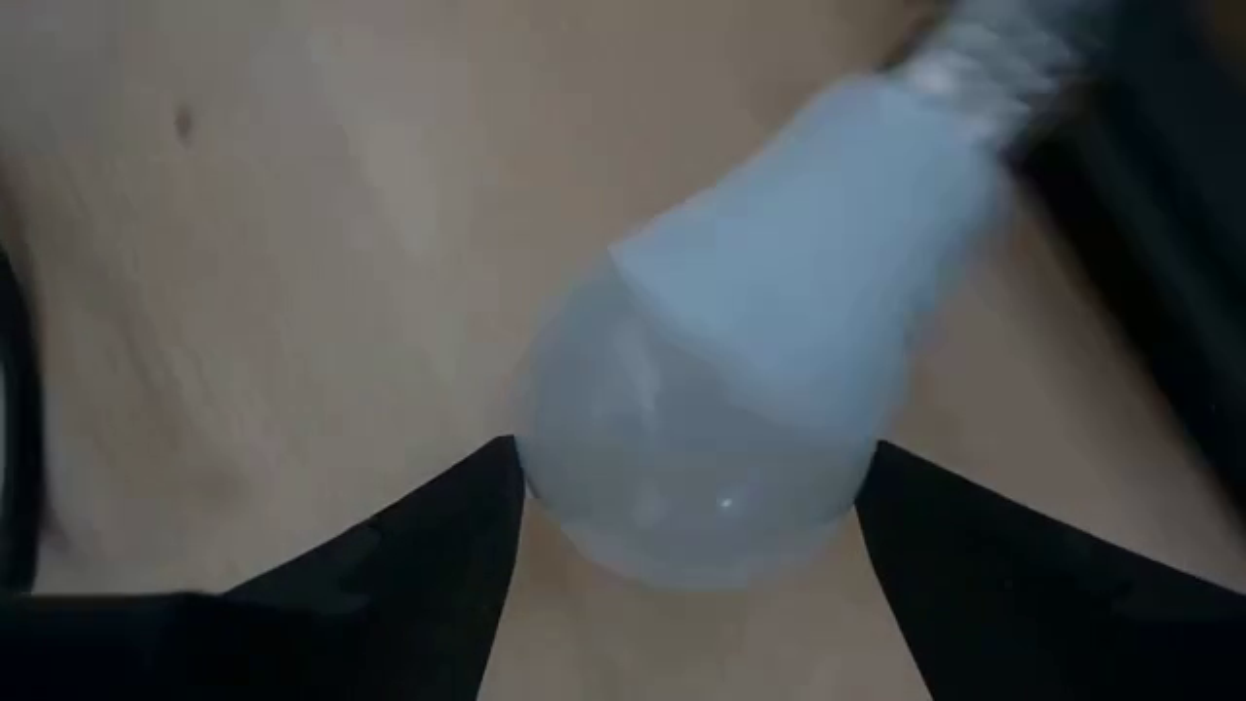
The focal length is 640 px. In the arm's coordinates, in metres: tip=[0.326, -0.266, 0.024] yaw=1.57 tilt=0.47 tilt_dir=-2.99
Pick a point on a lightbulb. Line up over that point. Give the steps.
Lightbulb: pixel (721, 390)
Going straight down, the gripper lands at: (685, 456)
Offset right in the picture ≈ 0.007 m
Offset up in the picture ≈ 0.013 m
Picture right, in the arm's axes = (cos(yaw), sin(yaw)) = (cos(1.57), sin(1.57)) = (0.001, 1.000)
Picture up, in the arm's axes = (-sin(yaw), cos(yaw)) = (-1.000, 0.001)
Move = offset right × picture right + offset up × picture up = 0.007 × (0.001, 1.000) + 0.013 × (-1.000, 0.001) = (-0.013, 0.007) m
Goal = tip + move = (0.326, -0.266) + (-0.013, 0.007) = (0.313, -0.259) m
Distance to move = √((-0.013)² + 0.007²) = 0.015 m
Lined up before moving (within 0.02 m)? 0.015 < 0.02, so yes
